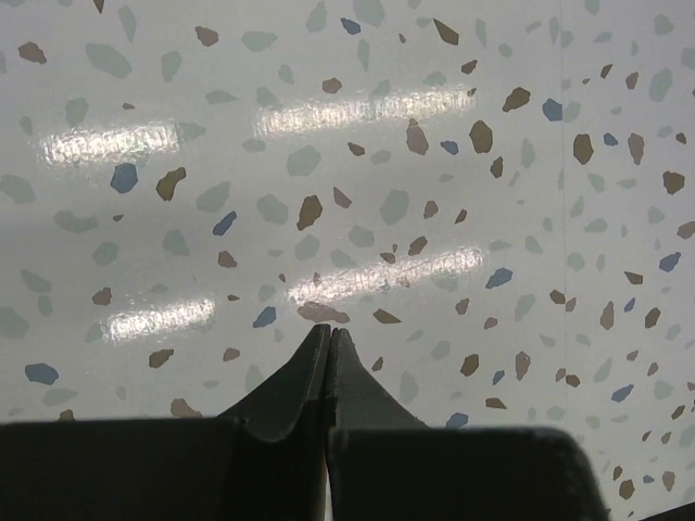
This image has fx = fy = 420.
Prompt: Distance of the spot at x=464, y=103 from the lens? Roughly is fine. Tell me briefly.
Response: That's 0.24m.

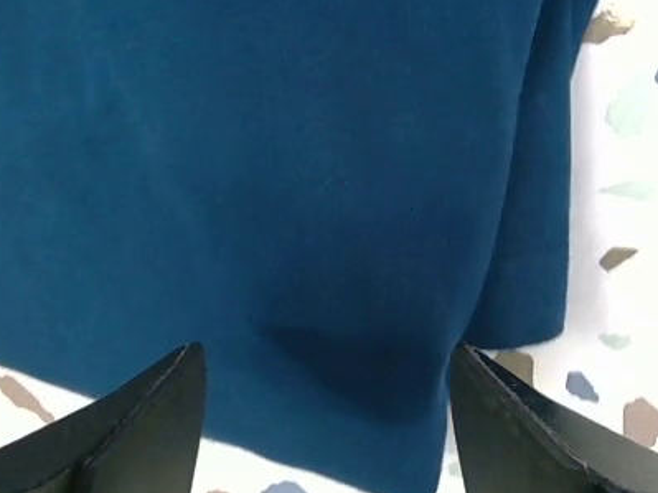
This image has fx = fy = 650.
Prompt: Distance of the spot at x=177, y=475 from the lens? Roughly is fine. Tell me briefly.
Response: That's 0.12m.

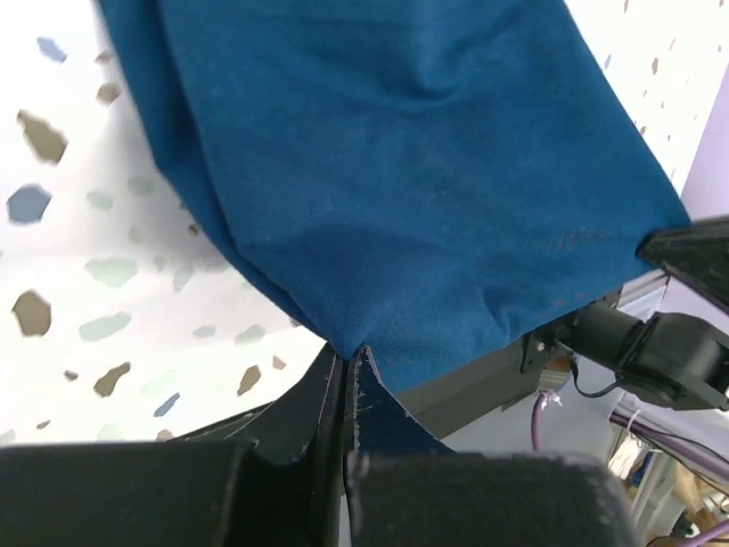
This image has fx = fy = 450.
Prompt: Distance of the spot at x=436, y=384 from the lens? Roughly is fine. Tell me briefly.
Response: That's 0.38m.

